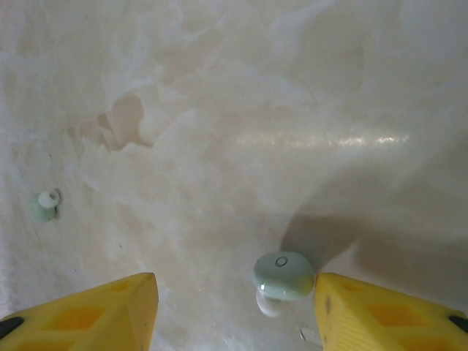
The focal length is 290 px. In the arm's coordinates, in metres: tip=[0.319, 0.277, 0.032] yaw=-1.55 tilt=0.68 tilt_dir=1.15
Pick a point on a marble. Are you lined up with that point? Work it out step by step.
Marble: pixel (208, 135)
Where the gripper would land, going straight down: (251, 275)
Offset right in the picture ≈ -0.028 m
Offset up in the picture ≈ 0.048 m
Picture right, in the arm's axes = (cos(yaw), sin(yaw)) = (cos(-1.55), sin(-1.55)) = (0.021, -1.000)
Picture up, in the arm's axes = (-sin(yaw), cos(yaw)) = (1.000, 0.021)
Move = offset right * picture right + offset up * picture up = -0.028 * (0.021, -1.000) + 0.048 * (1.000, 0.021) = (0.047, 0.029) m
Target = tip + move = (0.319, 0.277) + (0.047, 0.029) = (0.366, 0.306) m
Length of the move = sqrt(0.047^2 + 0.029^2) = 0.055 m
Lined up (within 0.02 m)? 0.055 >= 0.02, so no
